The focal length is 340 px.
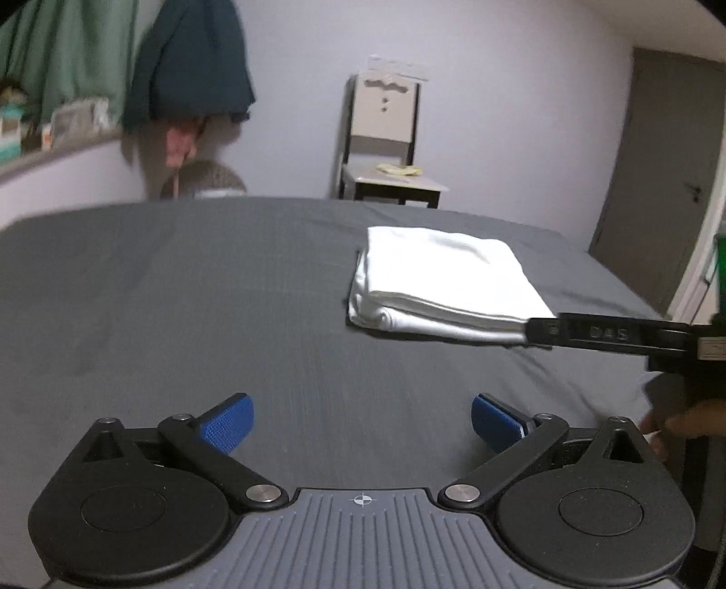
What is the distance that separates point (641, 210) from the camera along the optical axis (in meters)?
1.750

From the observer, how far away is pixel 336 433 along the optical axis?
0.229 metres

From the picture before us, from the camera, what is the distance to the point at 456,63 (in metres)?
1.435

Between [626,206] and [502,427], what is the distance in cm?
274.0

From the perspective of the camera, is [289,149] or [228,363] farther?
[289,149]

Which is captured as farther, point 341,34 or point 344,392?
point 341,34

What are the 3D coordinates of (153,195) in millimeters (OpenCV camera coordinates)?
(-1045, -609, 1429)

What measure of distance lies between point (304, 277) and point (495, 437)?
0.329 m

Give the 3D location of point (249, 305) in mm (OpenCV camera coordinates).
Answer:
(-114, -10, 343)

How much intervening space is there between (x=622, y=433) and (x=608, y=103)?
9.163 ft

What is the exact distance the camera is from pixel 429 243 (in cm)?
42.7

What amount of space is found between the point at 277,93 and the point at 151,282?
150.1 centimetres

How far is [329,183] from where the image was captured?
1.716 metres

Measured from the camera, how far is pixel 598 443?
0.070 m

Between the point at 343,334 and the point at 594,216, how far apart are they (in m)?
2.608

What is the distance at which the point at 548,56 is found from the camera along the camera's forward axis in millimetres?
1424

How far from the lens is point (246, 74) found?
114.6 centimetres

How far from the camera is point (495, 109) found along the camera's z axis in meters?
1.595

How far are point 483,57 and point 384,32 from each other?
582 millimetres

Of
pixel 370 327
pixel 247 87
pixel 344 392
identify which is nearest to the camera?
pixel 344 392

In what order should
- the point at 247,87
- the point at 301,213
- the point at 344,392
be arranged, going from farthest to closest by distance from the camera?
the point at 247,87, the point at 301,213, the point at 344,392

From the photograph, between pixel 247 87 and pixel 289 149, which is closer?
pixel 247 87

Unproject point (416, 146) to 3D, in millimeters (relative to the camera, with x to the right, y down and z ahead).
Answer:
(302, -909, 1660)
